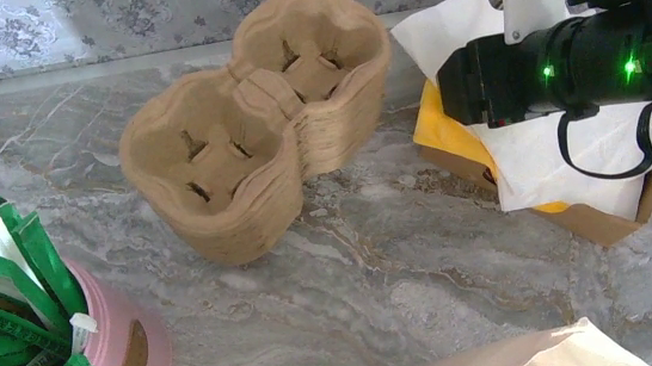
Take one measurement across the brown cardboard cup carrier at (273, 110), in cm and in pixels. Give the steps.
Physical size ≈ 21.5 cm
Endpoints: (165, 219), (371, 13)
Size in the image = √((371 - 165)² + (219 - 13)²) = 291 px
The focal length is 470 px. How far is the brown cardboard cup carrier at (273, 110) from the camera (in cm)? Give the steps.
Depth = focal length · physical size / size in the image = 470 · 21.5 / 291 = 34.7 cm
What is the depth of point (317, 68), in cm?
38.8
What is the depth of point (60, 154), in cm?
45.3
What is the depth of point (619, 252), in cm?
44.9
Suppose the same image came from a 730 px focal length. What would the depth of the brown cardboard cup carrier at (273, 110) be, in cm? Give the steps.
Depth = focal length · physical size / size in the image = 730 · 21.5 / 291 = 53.9 cm
